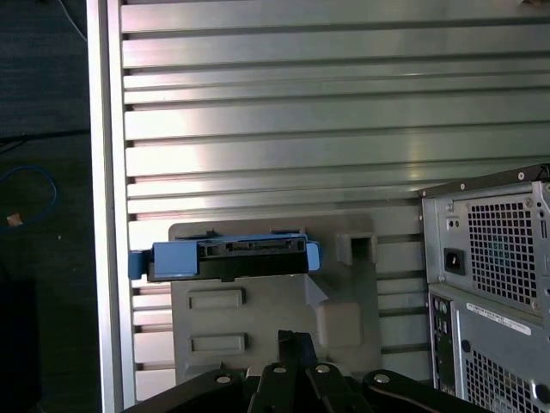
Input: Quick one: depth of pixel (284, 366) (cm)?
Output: about 11.2 cm
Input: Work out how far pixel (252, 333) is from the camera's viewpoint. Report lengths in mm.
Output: about 352 mm
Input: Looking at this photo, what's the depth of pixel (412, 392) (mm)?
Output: about 97 mm
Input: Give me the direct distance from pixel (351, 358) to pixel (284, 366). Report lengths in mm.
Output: about 276 mm
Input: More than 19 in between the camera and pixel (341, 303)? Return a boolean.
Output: false
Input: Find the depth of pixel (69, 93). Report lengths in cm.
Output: about 118.7 cm
